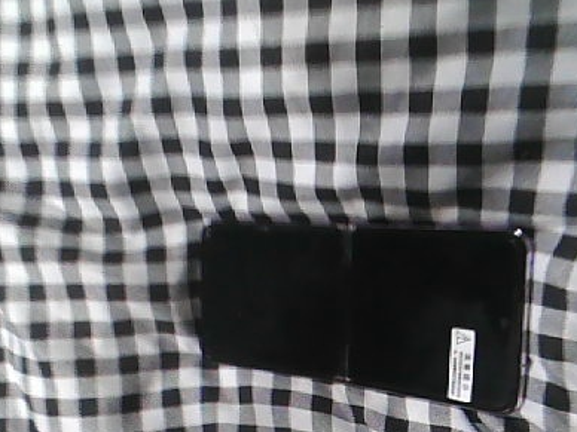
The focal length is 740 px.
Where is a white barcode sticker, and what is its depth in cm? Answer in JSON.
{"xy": [460, 361], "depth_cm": 30.6}
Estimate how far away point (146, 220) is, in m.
0.37
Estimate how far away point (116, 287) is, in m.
0.37
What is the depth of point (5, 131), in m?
0.38
